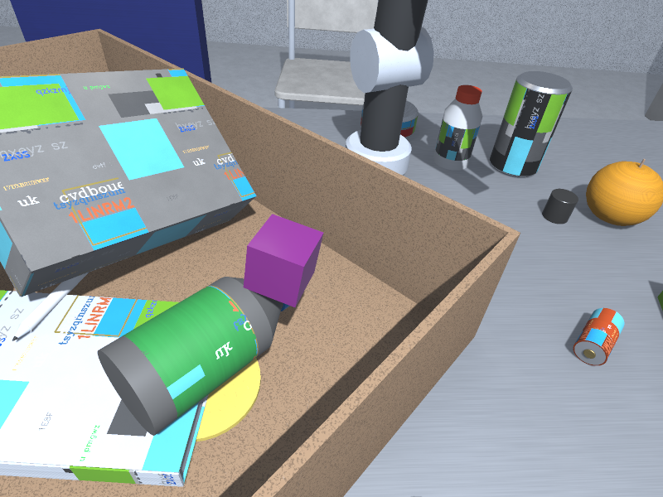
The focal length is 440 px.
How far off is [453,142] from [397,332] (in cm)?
30.4

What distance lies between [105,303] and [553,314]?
399mm

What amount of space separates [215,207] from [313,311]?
0.133m

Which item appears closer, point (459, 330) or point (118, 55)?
point (459, 330)

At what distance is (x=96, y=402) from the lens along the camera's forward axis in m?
0.298

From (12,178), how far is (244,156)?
22.7 centimetres

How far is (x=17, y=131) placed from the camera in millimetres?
328

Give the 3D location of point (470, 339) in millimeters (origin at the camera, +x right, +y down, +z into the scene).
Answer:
(119, 78, 378)

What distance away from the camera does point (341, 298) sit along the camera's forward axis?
412mm

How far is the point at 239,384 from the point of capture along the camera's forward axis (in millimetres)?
335

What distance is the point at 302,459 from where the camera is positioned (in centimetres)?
18.6

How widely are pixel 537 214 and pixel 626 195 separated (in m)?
0.092

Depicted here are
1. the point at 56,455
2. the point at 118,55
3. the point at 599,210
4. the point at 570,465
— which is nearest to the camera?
the point at 56,455

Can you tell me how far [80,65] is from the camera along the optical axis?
0.592 m

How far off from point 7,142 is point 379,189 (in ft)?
0.928

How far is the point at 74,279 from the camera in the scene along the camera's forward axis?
1.228 ft

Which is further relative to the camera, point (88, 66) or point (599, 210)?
point (88, 66)

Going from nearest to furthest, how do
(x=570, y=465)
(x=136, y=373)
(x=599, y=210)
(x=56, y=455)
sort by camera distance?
1. (x=136, y=373)
2. (x=56, y=455)
3. (x=570, y=465)
4. (x=599, y=210)

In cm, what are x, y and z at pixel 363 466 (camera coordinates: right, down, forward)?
(2.1, 14.3, 28.9)

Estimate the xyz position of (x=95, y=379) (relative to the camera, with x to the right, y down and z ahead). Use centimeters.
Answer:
(-16.6, 9.2, 31.0)

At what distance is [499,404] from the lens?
34.3 centimetres

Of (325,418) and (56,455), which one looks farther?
(325,418)

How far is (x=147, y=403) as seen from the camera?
0.814 feet
